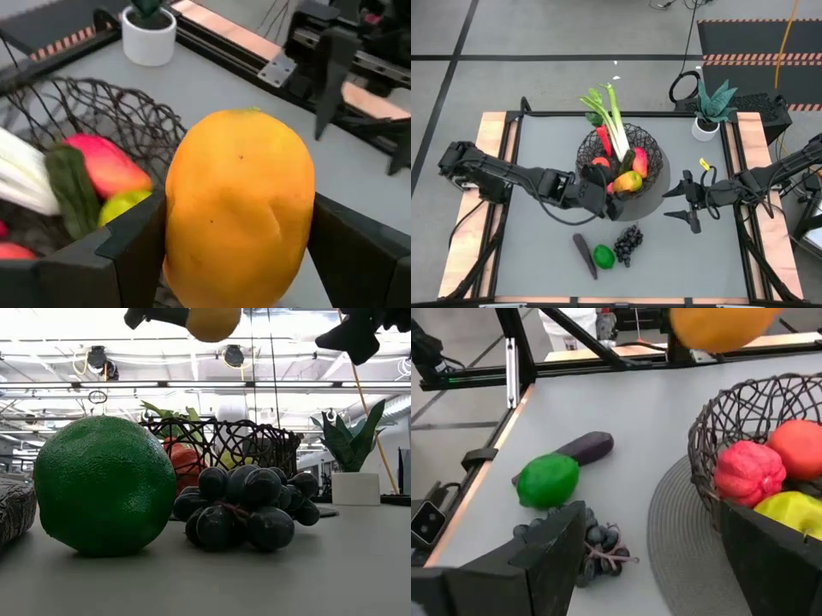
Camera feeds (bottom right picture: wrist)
**Question:** How far ahead along the tool axis is the yellow-green fruit at column 793, row 513 from the TCP?
**Answer:** 0.114 m

**Question:** Does pointing the jaws straight at the yellow-green fruit at column 793, row 513 require an upward or a downward shift in the gripper camera image?
**Answer:** down

**Question:** Would the gripper have to move left or right to meet the yellow-green fruit at column 793, row 513?
**Answer:** right

